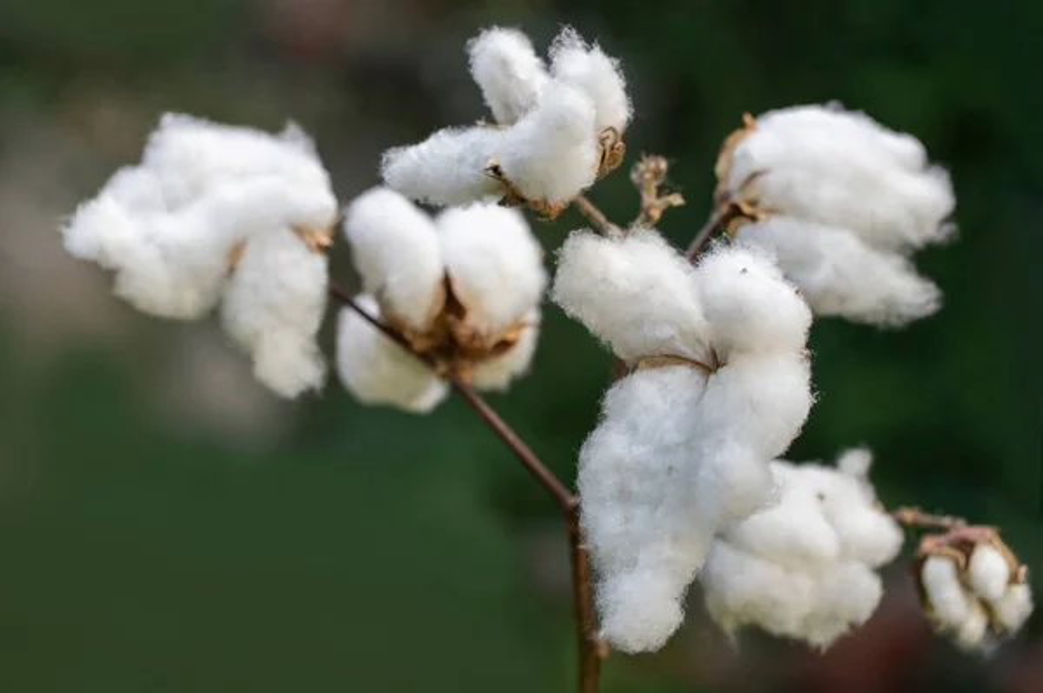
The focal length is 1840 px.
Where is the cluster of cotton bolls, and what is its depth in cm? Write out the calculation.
Pixel: (678, 412)
Opposite edges: (651, 648), (706, 256)
Size in the image = sqrt((706 - 651)^2 + (648 - 256)^2) = 396 px
Actual size ≈ 8.5 cm
Depth = focal length * actual size / size in the image = 1840 * 8.5 / 396 = 39.5 cm
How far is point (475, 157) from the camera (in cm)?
41.2
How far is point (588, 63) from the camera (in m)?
0.408
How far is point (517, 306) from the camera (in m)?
0.564
